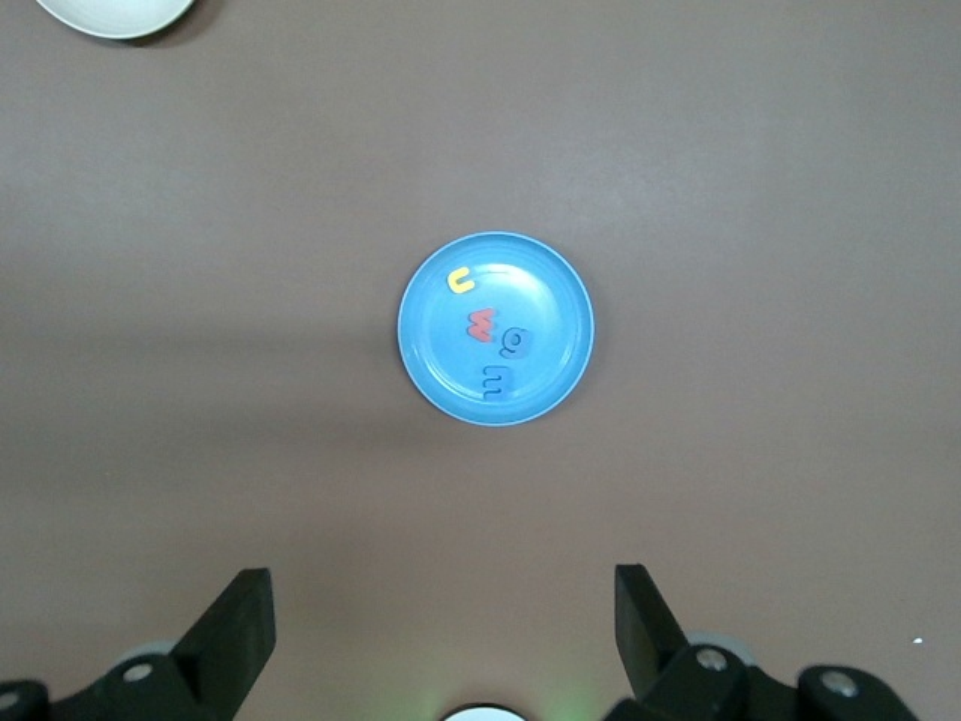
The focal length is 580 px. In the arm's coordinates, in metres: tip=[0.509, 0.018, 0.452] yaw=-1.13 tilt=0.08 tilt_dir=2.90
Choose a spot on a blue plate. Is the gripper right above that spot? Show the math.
Blue plate: pixel (428, 362)
Spot straight below the gripper: (492, 342)
Offset right in the image ≈ -0.066 m
Offset up in the image ≈ -0.021 m
Image right, in the arm's axes = (cos(yaw), sin(yaw)) = (cos(-1.13), sin(-1.13)) = (0.427, -0.904)
Image up, in the arm's axes = (-sin(yaw), cos(yaw)) = (0.904, 0.427)
Move = offset right × image right + offset up × image up = -0.066 × (0.427, -0.904) + (-0.021) × (0.904, 0.427) = (-0.047, 0.051) m
New position = tip + move = (0.509, 0.018) + (-0.047, 0.051) = (0.462, 0.069) m
Distance to move = √((-0.047)² + 0.051²) = 0.069 m
Lined up (within 0.02 m)? 0.069 ≥ 0.02, so no
